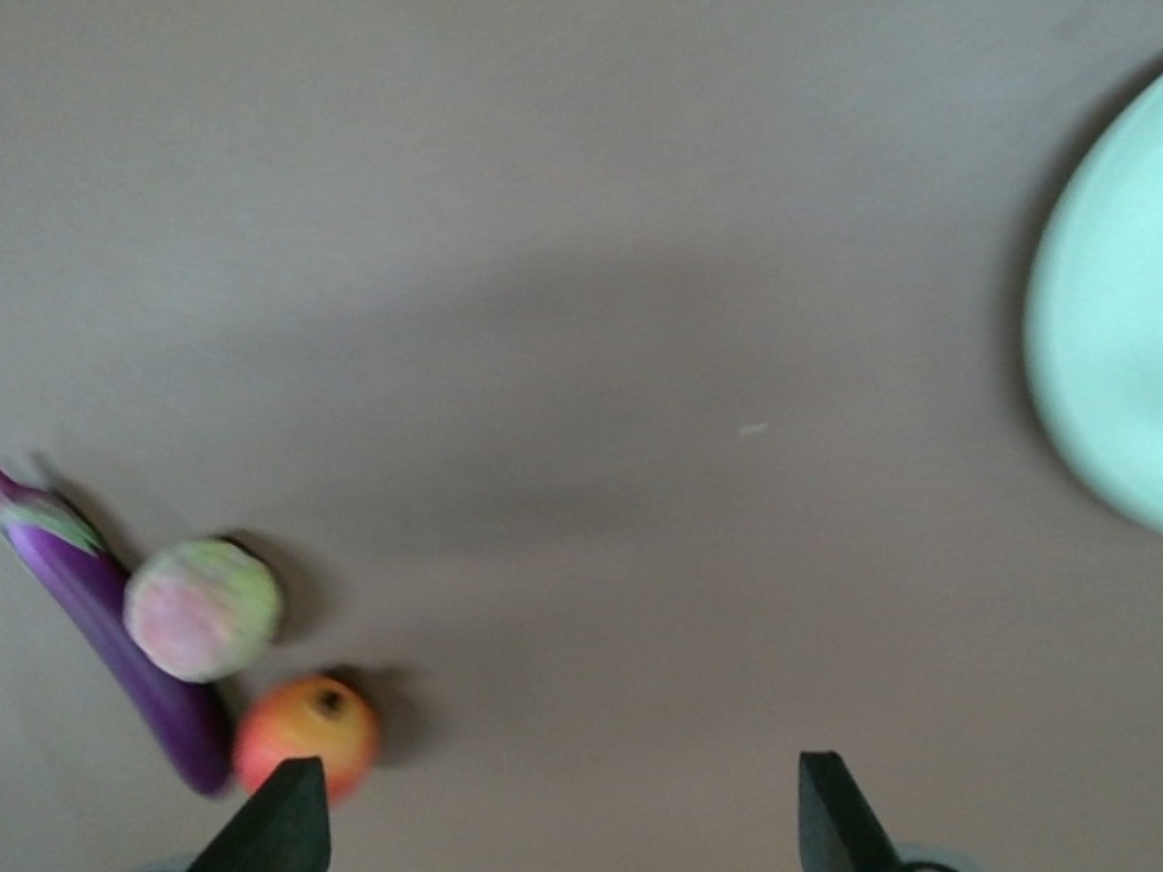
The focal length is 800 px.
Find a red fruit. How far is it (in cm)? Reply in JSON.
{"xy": [310, 718], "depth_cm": 44.7}
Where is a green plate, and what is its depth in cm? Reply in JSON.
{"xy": [1151, 290], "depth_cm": 34.9}
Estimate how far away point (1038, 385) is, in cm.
35.8
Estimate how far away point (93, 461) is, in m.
0.473
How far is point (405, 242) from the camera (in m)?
0.406
